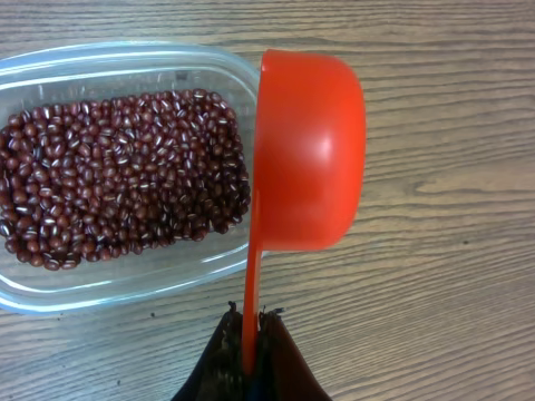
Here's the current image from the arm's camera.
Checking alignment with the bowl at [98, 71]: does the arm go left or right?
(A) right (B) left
B

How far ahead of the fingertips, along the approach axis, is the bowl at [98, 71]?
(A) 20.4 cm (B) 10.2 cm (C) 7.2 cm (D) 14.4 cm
B

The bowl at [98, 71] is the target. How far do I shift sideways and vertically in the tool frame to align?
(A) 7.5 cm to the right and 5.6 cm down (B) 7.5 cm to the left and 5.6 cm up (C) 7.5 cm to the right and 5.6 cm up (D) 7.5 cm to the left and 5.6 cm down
B

